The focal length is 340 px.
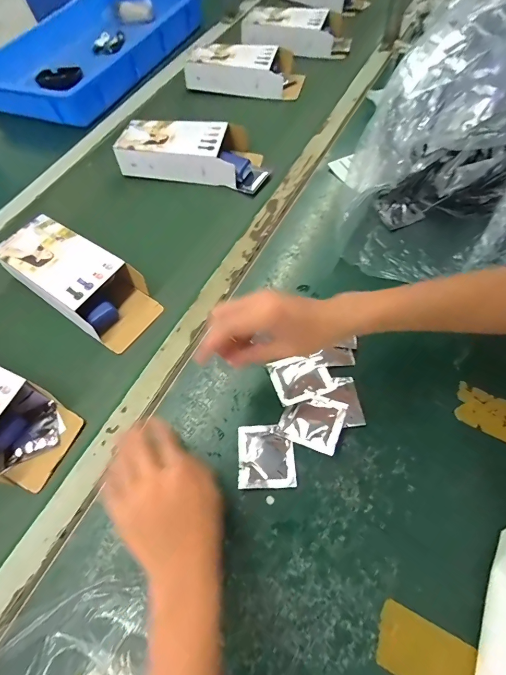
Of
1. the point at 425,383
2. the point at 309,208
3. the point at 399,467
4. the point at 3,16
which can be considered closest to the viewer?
the point at 399,467

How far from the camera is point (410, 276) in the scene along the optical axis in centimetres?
48.3

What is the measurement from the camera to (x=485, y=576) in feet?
1.048

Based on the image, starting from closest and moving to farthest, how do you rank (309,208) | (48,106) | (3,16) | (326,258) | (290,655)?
(290,655) < (326,258) < (309,208) < (48,106) < (3,16)

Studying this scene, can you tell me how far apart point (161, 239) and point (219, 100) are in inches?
14.61

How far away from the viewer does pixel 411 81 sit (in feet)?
1.421

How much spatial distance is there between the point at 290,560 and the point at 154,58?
1.028 m

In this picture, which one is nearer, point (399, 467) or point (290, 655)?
point (290, 655)

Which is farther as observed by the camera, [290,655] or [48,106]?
[48,106]

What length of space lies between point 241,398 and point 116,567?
217 mm

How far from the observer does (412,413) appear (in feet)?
1.308

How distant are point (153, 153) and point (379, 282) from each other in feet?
1.451

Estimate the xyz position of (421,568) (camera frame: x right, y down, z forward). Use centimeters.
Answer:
(16.4, 22.5, 32.8)

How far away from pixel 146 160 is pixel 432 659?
2.472ft

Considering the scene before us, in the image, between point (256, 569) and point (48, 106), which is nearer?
point (256, 569)

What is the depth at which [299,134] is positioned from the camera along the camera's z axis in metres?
0.875

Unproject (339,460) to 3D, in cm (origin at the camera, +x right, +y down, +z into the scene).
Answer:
(9.7, 13.8, 38.0)

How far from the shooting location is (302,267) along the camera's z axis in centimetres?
50.8

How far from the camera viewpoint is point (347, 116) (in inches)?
26.55

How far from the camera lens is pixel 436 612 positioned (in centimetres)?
31.3

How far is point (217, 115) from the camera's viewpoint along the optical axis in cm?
79.0

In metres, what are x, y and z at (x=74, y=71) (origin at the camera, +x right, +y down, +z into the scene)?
(-0.418, -0.623, 0.789)

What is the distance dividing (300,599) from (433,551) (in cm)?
14.0
